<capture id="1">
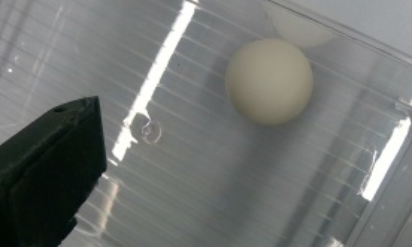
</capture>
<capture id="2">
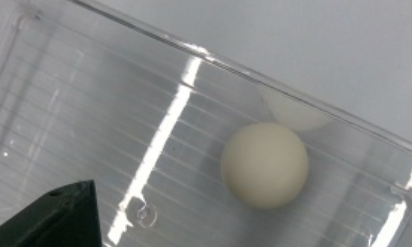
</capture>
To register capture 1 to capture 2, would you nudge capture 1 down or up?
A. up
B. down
B
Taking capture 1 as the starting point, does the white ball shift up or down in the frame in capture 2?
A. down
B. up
A
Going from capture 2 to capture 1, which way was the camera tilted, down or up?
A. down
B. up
A
